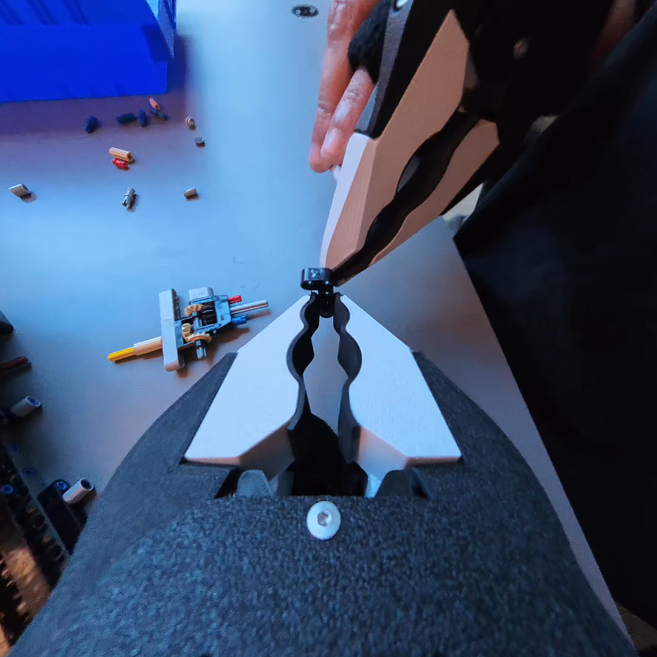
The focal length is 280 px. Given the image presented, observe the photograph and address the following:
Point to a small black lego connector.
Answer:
(317,284)

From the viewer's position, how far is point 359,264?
140 mm

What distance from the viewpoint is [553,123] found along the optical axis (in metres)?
0.218

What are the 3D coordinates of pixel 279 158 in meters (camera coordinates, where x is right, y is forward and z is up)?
(-0.043, 0.241, 0.149)

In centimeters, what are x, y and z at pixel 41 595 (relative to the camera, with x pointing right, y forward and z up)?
(-10.6, 10.2, -9.9)

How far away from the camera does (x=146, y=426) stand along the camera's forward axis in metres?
0.148

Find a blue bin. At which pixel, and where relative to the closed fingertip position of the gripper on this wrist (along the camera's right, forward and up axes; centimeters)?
(81, 53), offset (-20.7, 7.8, 21.6)

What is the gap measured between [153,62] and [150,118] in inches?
1.77

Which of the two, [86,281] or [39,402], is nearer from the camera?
[39,402]

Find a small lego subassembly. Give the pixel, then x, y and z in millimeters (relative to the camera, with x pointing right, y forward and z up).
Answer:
[192,329], at (-81, 163, 0)

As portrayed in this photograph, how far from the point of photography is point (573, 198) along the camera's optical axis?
0.201 meters

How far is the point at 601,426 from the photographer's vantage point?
0.566 ft

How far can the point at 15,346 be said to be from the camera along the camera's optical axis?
6.37 inches

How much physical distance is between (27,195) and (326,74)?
246mm

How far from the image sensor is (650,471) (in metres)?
0.155

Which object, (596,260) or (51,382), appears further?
(596,260)

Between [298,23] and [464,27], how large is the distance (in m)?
0.387

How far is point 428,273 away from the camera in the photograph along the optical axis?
0.653 feet

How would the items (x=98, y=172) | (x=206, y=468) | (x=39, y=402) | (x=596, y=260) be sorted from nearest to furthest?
(x=206, y=468) < (x=39, y=402) < (x=596, y=260) < (x=98, y=172)

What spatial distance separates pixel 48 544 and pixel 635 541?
323mm
